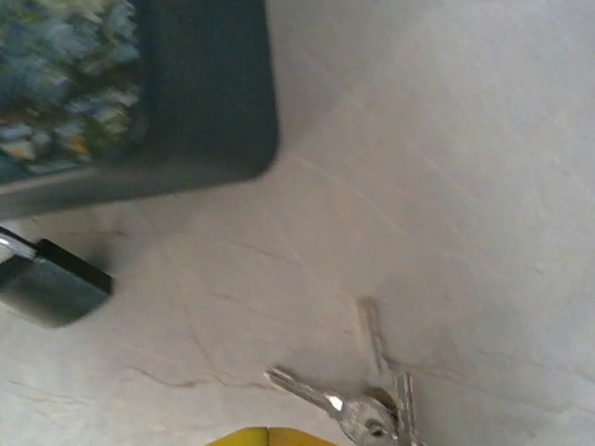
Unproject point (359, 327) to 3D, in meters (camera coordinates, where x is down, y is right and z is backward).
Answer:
(0.029, 0.017, -0.149)

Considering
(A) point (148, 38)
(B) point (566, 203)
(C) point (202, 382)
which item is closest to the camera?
(A) point (148, 38)

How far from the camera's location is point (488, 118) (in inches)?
5.48

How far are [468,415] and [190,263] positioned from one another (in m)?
0.091

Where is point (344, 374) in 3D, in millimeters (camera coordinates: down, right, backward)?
(43, 13, -150)

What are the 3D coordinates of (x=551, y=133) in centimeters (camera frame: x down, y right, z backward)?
(-2.2, 6.2, -13.5)

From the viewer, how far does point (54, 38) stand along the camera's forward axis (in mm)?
86

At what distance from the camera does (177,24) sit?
0.090 meters

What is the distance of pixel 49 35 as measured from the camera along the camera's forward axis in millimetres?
86

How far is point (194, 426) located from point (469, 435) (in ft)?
0.272

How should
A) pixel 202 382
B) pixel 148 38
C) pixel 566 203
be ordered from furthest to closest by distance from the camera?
pixel 202 382
pixel 566 203
pixel 148 38

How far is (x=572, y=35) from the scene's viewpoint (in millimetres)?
134

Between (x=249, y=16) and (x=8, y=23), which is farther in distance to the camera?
(x=249, y=16)

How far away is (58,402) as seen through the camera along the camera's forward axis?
17.8 centimetres

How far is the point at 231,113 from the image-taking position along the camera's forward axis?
116mm

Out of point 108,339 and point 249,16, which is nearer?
point 249,16

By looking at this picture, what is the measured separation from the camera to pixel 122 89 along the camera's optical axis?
8.3 cm

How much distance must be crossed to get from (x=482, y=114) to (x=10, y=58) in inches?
4.28

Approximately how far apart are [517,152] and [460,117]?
0.66 inches

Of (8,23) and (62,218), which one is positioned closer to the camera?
(8,23)

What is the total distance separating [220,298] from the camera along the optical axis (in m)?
0.160

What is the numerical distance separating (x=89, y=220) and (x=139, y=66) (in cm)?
10.4

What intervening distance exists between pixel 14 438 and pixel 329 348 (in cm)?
12.8
